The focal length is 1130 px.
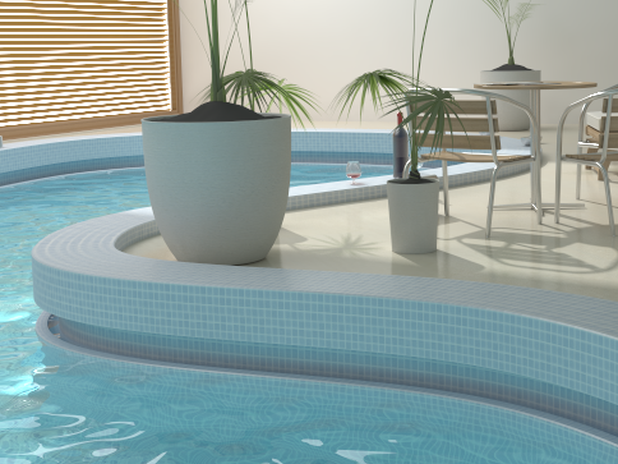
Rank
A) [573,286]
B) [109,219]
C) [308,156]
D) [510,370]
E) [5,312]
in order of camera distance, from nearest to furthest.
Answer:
[510,370]
[573,286]
[5,312]
[109,219]
[308,156]

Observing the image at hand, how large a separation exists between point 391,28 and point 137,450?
34.7 feet

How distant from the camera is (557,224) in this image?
19.3 ft

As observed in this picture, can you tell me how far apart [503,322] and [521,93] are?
838 centimetres

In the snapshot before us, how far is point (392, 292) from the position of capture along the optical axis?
4057 millimetres

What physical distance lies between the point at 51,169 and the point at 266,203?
6.62 meters

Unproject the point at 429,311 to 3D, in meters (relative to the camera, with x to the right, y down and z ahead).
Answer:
(0.42, 0.27, 3.90)

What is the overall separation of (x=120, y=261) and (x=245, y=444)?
149cm

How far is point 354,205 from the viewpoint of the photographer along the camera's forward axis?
681 cm

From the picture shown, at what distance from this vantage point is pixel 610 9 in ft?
40.3

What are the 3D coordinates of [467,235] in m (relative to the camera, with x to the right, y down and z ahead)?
(0.79, 0.02, 5.62)

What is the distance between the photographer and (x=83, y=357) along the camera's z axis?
15.3ft

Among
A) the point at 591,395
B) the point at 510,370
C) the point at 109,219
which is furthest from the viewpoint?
the point at 109,219

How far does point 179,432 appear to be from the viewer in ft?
12.2

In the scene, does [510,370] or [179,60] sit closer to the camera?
[510,370]

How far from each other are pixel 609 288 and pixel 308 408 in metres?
1.30

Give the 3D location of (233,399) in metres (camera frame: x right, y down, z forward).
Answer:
(-0.26, 0.58, 4.03)

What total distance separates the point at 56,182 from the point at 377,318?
23.6 feet

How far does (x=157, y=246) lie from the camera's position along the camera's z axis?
18.5 feet

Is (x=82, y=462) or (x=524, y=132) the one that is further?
(x=524, y=132)

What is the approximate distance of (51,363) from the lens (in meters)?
4.60

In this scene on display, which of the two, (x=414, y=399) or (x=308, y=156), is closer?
(x=414, y=399)

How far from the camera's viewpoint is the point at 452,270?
15.7 ft
